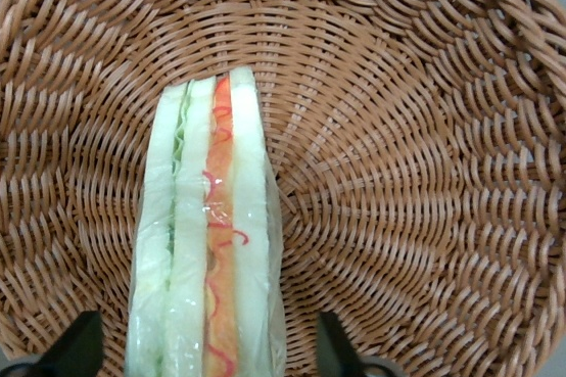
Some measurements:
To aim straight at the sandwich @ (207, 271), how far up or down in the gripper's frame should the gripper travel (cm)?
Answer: up: 3.0 cm
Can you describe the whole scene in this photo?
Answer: A sandwich in clear plastic wrap lies inside a brown woven wicker basket. It has white bread with green and orange fillings and some red sauce. Two dark gripper fingertips show at the bottom edge of the view.
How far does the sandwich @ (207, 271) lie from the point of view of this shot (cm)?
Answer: 13.5 cm
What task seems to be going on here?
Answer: Picking up or placing a wrapped sandwich in a basket
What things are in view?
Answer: A wrapped sandwich, a wicker basket and two dark gripper fingertips
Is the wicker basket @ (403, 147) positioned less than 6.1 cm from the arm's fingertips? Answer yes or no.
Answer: no
